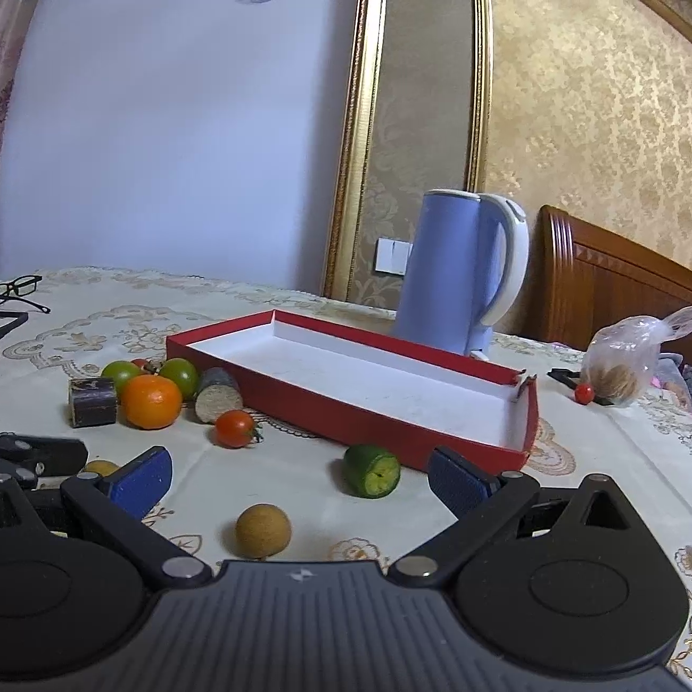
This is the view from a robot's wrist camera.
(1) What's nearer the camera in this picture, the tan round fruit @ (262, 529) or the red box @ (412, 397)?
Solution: The tan round fruit
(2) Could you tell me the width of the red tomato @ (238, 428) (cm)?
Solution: 2.9 centimeters
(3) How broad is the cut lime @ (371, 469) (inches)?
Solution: 1.3 inches
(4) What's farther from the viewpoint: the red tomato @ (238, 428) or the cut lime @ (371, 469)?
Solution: The red tomato
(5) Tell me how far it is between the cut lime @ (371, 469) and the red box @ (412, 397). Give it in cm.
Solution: 16.9 centimeters
